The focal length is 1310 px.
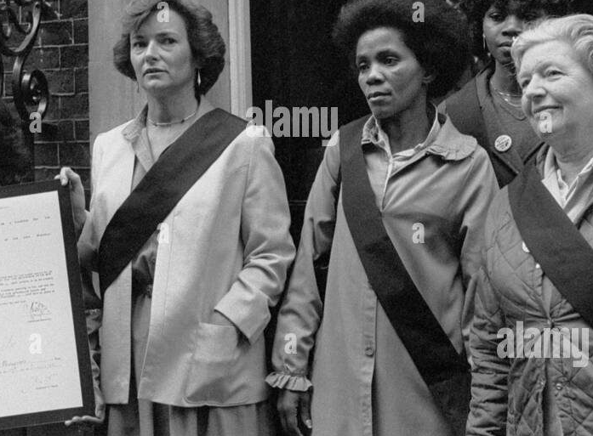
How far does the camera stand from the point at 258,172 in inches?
176

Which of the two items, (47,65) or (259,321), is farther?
(47,65)

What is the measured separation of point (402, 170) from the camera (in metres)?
4.29

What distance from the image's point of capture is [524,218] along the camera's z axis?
3771 mm

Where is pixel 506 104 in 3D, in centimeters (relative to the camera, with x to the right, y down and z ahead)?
(75, -40, 464)

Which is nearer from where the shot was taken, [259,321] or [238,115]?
[259,321]

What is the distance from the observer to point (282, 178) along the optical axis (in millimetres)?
4529

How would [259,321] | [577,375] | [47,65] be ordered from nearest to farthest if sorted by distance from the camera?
[577,375] < [259,321] < [47,65]

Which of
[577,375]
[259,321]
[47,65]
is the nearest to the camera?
[577,375]

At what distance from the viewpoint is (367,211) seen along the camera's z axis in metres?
4.23

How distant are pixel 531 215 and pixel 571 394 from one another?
0.52 meters

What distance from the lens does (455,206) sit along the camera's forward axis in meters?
4.21

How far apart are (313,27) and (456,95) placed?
1642 mm

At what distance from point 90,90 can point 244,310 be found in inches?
84.3

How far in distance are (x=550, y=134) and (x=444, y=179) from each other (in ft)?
1.77

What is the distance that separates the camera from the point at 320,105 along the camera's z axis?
20.6 feet

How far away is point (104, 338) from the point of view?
14.4 ft

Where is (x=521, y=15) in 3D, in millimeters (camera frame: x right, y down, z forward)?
(805, -726, 4672)

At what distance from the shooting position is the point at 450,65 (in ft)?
14.5

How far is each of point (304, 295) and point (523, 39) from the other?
1.12m

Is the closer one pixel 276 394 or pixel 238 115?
pixel 276 394

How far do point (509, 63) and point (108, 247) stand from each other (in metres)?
1.55

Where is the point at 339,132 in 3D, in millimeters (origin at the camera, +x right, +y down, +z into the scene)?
(147, -297, 4519)
